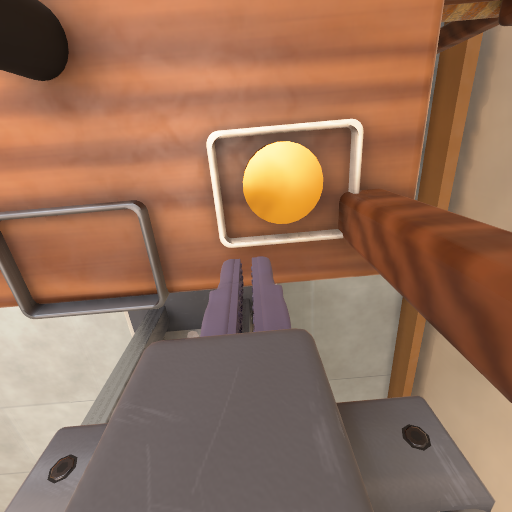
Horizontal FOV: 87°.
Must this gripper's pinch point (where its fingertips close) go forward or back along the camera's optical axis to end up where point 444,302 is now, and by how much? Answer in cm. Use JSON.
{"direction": "back", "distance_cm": 3.8}

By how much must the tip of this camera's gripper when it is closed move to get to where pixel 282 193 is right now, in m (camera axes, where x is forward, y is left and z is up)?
(0.073, -0.029, 0.065)

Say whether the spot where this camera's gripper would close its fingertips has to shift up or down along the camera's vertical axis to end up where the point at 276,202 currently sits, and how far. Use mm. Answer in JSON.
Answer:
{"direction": "up", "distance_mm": 58}

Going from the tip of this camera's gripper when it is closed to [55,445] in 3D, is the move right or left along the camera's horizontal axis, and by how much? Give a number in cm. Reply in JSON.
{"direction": "left", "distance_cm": 3.6}

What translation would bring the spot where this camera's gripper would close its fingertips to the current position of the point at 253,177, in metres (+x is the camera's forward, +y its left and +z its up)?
(0.067, -0.003, 0.078)

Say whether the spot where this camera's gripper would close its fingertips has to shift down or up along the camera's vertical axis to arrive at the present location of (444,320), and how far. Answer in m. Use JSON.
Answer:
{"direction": "down", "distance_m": 0.023}

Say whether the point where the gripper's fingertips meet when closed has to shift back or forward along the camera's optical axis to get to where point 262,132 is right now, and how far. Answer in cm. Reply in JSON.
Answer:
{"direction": "forward", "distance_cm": 6.5}

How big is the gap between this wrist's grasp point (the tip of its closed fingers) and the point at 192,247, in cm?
13.7

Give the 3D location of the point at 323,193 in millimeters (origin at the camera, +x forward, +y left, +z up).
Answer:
(270, -68, 63)

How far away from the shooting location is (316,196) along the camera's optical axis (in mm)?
243

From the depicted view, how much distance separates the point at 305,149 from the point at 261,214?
0.220ft

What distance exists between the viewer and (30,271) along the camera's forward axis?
11.55 inches

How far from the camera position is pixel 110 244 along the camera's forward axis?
284mm

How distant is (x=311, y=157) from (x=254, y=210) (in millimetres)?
67

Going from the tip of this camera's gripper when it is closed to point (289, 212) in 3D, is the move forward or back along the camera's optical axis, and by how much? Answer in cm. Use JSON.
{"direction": "forward", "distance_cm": 8.0}

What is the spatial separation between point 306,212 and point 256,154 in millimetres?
69

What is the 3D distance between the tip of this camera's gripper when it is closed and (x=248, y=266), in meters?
0.13

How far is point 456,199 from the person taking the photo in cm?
96.3

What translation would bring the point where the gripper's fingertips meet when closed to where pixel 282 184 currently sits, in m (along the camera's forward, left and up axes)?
(0.070, -0.029, 0.072)

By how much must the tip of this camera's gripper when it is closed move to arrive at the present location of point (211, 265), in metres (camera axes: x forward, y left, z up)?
(0.129, 0.044, -0.002)
